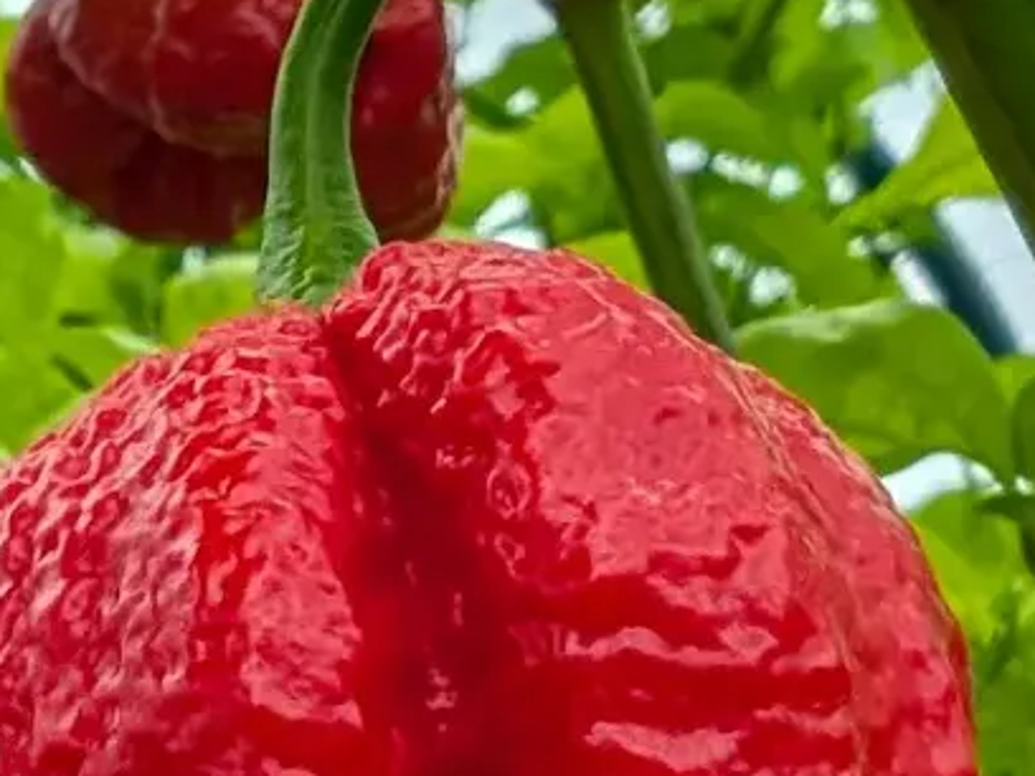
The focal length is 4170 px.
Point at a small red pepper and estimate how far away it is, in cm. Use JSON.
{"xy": [214, 57], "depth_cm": 31.4}
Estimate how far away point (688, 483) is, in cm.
21.8
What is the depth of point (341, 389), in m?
0.227
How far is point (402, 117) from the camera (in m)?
0.323
